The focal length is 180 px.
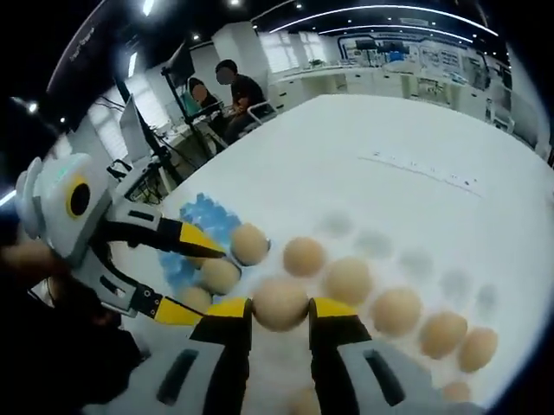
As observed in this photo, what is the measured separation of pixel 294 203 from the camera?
0.967 ft

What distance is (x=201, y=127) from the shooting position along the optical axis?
1.731 m

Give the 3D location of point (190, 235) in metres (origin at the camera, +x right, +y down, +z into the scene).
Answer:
(-0.081, 0.020, 0.148)

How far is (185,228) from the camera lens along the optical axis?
149 mm

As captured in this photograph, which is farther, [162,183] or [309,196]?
[162,183]

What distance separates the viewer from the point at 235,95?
1.643 m

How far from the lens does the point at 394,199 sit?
0.235m

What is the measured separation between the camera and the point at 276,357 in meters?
0.121

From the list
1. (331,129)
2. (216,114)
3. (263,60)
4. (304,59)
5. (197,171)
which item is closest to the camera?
(331,129)

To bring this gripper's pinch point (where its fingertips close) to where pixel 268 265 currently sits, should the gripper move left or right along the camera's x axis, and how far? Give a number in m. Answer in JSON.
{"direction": "left", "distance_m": 0.024}

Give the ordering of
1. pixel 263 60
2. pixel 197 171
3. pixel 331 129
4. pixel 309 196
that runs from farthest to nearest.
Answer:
pixel 263 60 > pixel 197 171 > pixel 331 129 > pixel 309 196

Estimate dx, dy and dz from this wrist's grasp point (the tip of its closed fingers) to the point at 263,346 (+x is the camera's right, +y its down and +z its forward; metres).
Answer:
(-0.026, 0.063, 0.004)

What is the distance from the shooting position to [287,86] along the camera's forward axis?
2.652 m

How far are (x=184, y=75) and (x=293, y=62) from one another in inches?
170.08

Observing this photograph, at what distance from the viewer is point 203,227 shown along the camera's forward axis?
0.872ft

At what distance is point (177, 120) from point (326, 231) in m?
4.133

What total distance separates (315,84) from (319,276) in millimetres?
3403

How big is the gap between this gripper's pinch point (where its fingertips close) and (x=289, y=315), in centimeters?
3.5

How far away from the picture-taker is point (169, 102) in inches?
113.10

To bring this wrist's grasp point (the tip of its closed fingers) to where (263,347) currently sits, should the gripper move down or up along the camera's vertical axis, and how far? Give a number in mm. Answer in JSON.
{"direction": "down", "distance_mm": 64}

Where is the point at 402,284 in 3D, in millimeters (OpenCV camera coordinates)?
(111, 64, 129)

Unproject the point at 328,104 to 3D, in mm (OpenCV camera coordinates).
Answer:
(211, -482, 677)

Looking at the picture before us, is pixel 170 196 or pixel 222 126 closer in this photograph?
pixel 170 196

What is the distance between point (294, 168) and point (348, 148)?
0.434 feet

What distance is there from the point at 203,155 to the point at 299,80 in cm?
201.0

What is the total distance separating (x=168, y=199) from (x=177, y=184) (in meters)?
0.253

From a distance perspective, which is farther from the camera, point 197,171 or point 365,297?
point 197,171
